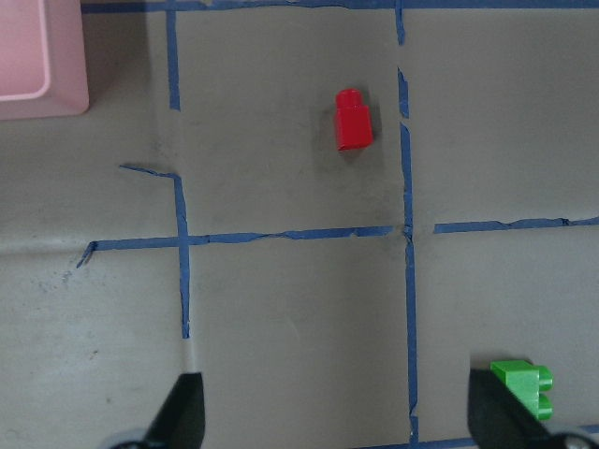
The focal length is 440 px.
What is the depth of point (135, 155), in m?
0.44
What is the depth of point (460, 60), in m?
0.47
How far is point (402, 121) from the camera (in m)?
0.46
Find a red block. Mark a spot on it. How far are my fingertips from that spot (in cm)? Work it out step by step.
Where the fingertips would meet: pixel (333, 381), depth ≈ 16.0 cm
Red block: pixel (352, 117), depth ≈ 42.7 cm
Ahead = object depth − fingertip depth = 42.7 − 16.0 = 26.7 cm
Right of the fingertips ≈ 3.8 cm
Down from the fingertips ≈ -16.3 cm
Total distance = √(ahead² + right² + down²) = √(26.7² + 3.8² + (-16.3)²) = 31.5 cm
